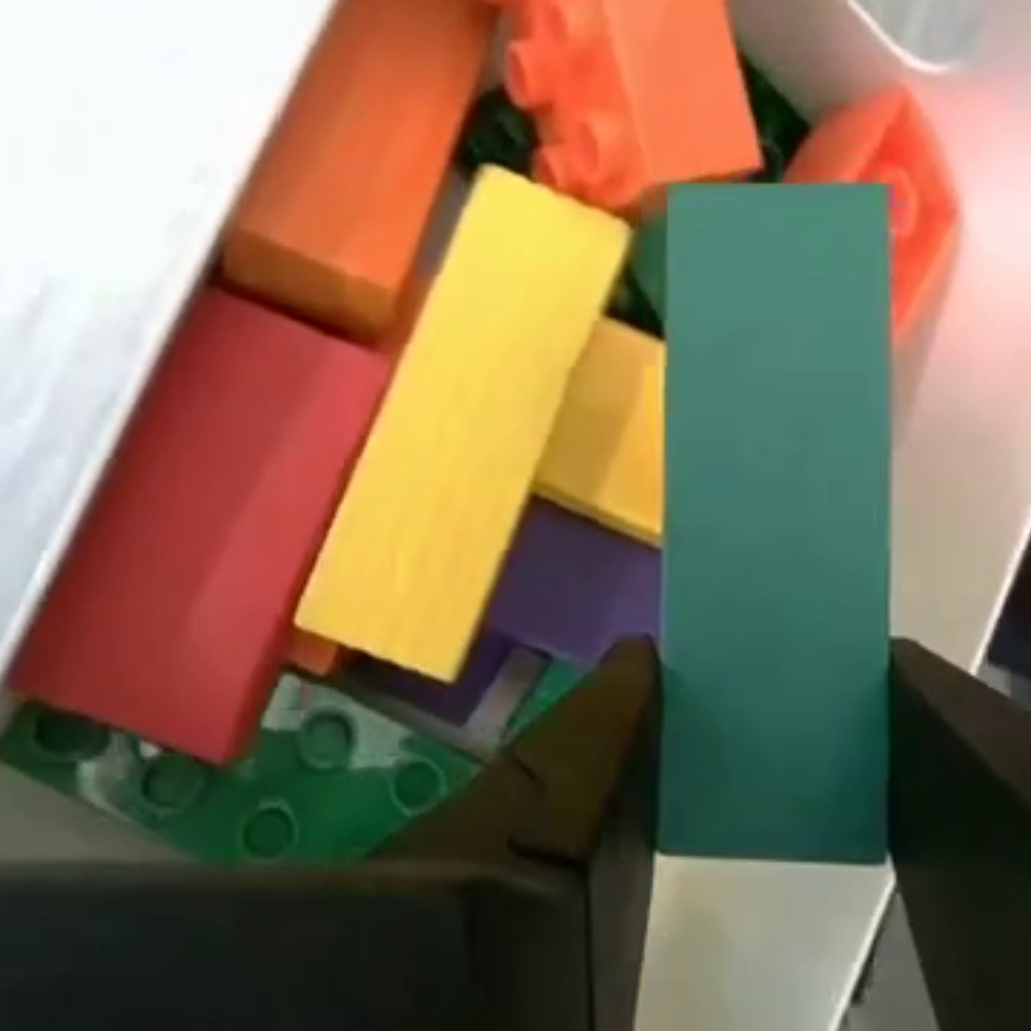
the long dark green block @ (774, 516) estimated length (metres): 0.072
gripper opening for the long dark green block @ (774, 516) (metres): 0.024
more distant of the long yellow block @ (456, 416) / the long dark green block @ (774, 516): long yellow block
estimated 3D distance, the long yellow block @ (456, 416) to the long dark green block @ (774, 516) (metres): 0.056
